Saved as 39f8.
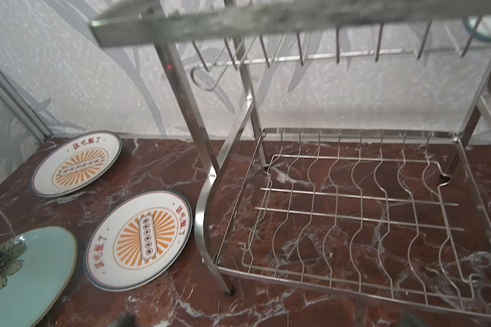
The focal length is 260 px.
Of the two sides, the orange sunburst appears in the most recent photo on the left.
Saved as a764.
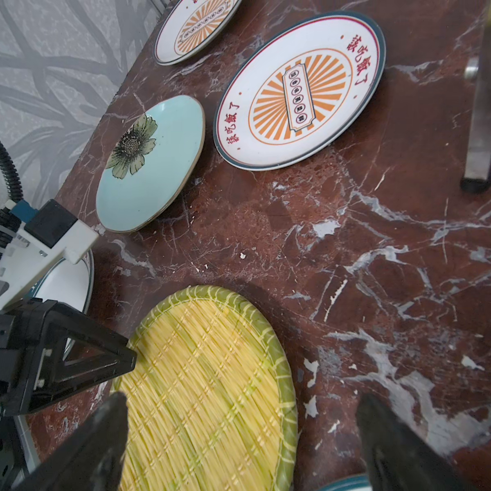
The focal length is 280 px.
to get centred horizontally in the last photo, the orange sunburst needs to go left.
